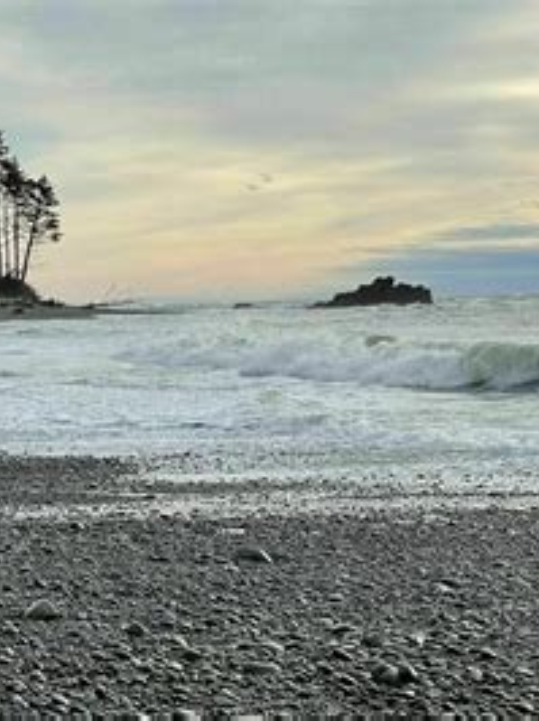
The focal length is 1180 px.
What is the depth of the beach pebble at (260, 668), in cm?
416.4
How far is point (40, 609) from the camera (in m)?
4.854
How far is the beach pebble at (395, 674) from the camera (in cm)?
408.4
